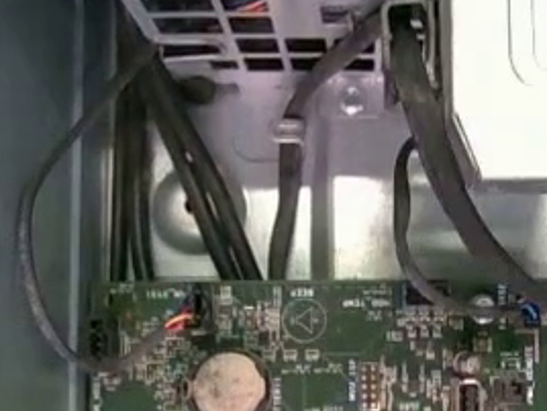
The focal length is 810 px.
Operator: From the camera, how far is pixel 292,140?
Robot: Around 24.9 centimetres
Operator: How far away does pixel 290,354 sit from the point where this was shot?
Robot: Around 22.6 centimetres
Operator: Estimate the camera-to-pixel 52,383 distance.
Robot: Around 21.4 centimetres
